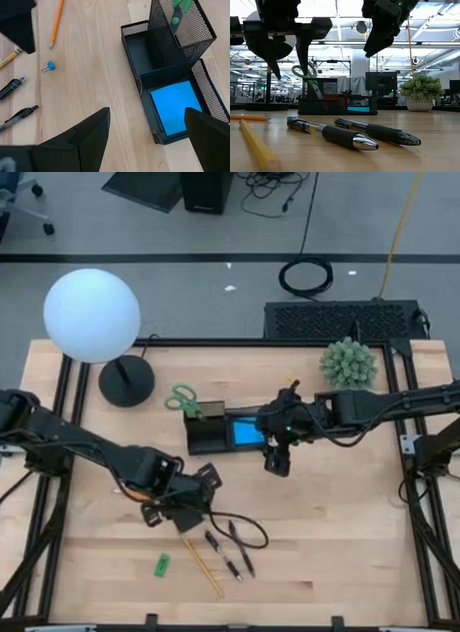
The alignment correction needed for the green-handled scissors at 179,9 in the end effector's frame is 0.059 meters to the right and 0.082 meters up.
To face the orange pencil at 57,21 head-on, the hand should translate 0.162 meters to the left and 0.070 meters up.
